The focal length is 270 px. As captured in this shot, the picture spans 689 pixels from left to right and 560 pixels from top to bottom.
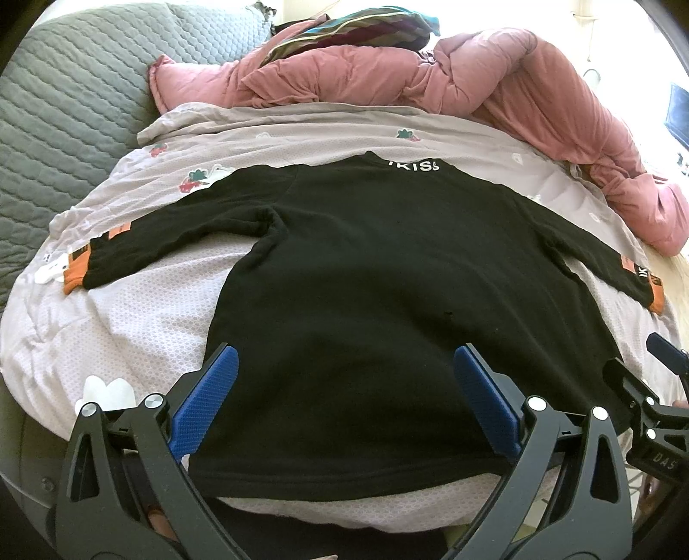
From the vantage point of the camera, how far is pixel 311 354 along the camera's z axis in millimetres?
180

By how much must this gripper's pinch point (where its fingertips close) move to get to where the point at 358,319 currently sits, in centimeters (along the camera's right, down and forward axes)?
(1.1, -0.1, 7.0)

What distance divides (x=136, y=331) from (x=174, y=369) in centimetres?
5.6

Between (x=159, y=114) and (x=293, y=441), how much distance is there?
85.0 cm

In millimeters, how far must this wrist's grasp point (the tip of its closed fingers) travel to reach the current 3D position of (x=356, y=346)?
57

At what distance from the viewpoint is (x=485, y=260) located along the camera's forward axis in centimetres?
26.4

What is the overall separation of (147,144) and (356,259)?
67.5 cm

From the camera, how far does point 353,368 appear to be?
0.569 ft

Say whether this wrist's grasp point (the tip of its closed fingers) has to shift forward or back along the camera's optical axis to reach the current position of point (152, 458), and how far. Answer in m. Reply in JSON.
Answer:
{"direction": "back", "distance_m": 0.090}

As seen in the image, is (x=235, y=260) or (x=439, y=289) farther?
(x=235, y=260)

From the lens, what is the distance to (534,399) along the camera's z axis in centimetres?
6.3

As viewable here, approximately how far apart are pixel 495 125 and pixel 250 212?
71.5cm

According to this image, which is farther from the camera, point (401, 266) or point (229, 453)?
point (401, 266)

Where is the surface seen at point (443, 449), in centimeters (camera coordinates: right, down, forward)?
(6.5, 11.6, 13.9)

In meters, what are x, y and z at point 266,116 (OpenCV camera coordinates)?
(-0.189, -0.384, 0.545)

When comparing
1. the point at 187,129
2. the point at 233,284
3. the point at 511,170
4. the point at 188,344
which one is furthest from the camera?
the point at 187,129

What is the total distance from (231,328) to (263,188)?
0.222 meters

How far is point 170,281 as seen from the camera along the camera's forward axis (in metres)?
0.220

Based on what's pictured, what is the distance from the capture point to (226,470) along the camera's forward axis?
124 millimetres

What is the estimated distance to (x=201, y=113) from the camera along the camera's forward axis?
518 mm

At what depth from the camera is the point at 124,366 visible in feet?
0.503

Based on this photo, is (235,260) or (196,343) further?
(235,260)

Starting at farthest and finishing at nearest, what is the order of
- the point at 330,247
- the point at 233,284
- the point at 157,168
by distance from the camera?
the point at 157,168 > the point at 330,247 > the point at 233,284

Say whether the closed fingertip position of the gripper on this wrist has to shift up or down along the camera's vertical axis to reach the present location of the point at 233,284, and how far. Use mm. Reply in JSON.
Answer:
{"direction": "up", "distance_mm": 27}

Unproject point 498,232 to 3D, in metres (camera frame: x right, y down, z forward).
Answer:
(0.205, -0.057, 0.309)

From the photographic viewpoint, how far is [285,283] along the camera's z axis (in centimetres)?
22.1

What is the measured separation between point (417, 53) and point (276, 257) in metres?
0.746
